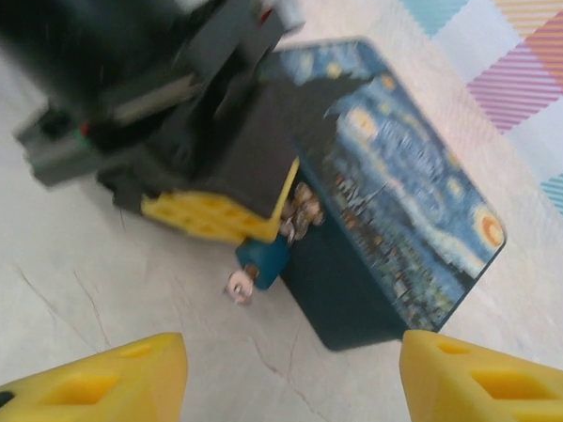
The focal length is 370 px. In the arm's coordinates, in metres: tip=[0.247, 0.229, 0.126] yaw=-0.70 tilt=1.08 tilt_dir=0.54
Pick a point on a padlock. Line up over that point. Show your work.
Padlock: at (263, 261)
Spot straight below the gripper: (171, 388)
Offset right in the image ≈ 0.021 m
Offset up in the image ≈ 0.051 m
Image right, in the arm's axes = (cos(yaw), sin(yaw)) = (cos(-0.70), sin(-0.70)) = (0.765, -0.644)
Image up, in the arm's axes = (-sin(yaw), cos(yaw)) = (0.644, 0.765)
Move = offset right * image right + offset up * image up = 0.021 * (0.765, -0.644) + 0.051 * (0.644, 0.765) = (0.049, 0.025) m
New position = tip + move = (0.247, 0.229) + (0.049, 0.025) = (0.296, 0.254) m
Distance to move = sqrt(0.049^2 + 0.025^2) = 0.055 m
Lined up before moving (within 0.02 m)? 0.055 >= 0.02, so no
